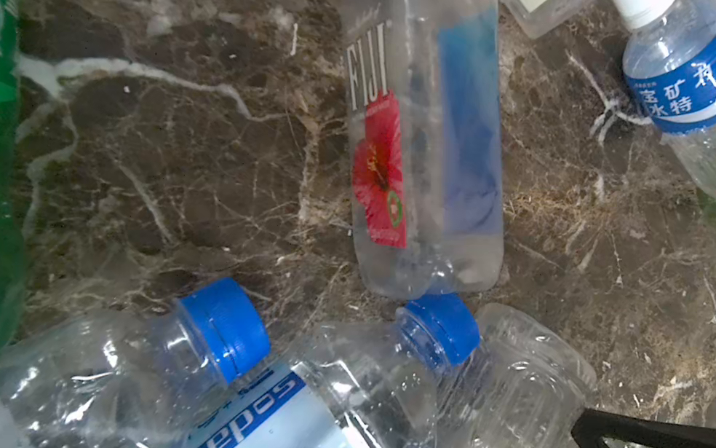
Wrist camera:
Q1. Out of the point at (x=636, y=14) and the point at (x=685, y=353), which is closer in?
A1. The point at (x=636, y=14).

Q2. How far off is the point at (x=696, y=49) from the point at (x=509, y=227) in cm? Roughly is fine.
A2. 13 cm.

Q3. Estimate the real-world distance between the point at (x=545, y=443) and the point at (x=203, y=116). Answer in cm. Roughly is fine.
A3. 23 cm.

Q4. Given the point at (x=336, y=326) and the point at (x=545, y=443), return the one farther from the camera.
A4. The point at (x=545, y=443).

Q5. Please report the distance between the lens and the point at (x=696, y=49). Answer in cm. Roughly is fine.
A5. 23 cm.

Q6. I want to know how far the point at (x=203, y=116) is from the camera. Answer in cm. Roughly is fine.
A6. 20 cm.

